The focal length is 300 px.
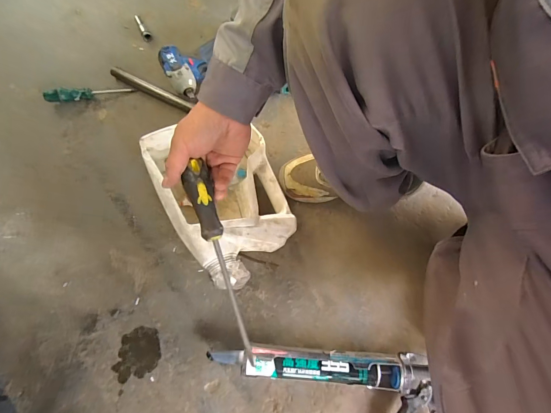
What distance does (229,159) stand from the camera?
0.382 m

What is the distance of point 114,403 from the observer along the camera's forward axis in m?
0.490

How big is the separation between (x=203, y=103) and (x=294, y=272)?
1.158ft

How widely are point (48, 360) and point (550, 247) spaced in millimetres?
710

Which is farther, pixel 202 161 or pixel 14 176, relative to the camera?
pixel 14 176

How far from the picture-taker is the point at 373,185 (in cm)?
44.5

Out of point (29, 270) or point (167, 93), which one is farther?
point (167, 93)

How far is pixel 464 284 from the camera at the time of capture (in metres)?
0.343

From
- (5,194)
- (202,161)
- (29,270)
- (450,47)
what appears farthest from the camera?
(5,194)

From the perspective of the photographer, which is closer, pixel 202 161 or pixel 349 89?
pixel 349 89

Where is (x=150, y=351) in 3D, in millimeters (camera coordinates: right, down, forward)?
(-217, 252, 519)

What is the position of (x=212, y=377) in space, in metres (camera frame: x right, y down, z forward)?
(-0.107, 0.288, 0.505)

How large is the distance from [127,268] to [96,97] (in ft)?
1.359

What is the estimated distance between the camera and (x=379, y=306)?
547 mm

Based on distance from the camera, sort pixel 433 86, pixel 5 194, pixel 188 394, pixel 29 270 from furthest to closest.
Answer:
pixel 5 194
pixel 29 270
pixel 188 394
pixel 433 86

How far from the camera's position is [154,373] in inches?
19.89

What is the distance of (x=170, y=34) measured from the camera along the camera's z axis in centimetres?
75.7

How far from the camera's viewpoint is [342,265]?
0.572m

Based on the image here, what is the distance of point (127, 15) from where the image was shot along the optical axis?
77.7 cm

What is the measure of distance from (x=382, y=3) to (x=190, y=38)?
28.19 inches

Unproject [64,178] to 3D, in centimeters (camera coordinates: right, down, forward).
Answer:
(-45.0, -5.9, 63.9)

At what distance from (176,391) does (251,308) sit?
17.8cm

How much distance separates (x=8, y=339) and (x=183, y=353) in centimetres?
31.2
